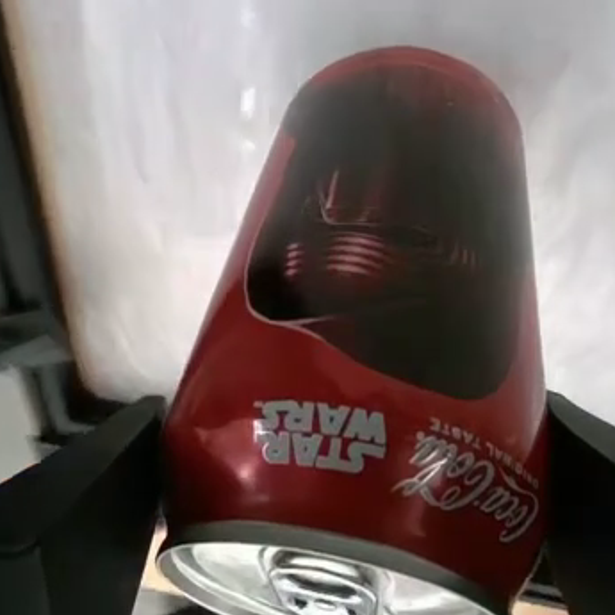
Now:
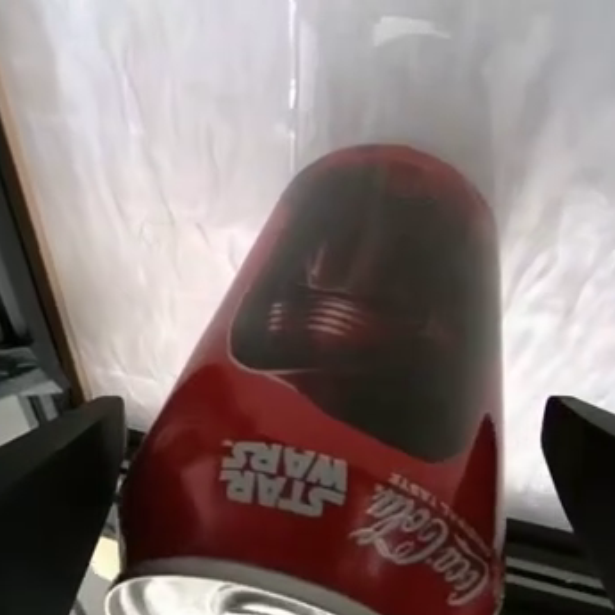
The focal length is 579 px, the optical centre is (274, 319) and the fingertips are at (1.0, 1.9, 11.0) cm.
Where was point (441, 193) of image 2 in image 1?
[460, 97]
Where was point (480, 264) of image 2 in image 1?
[508, 178]
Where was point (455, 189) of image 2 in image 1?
[476, 92]
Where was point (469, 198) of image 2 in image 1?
[493, 102]
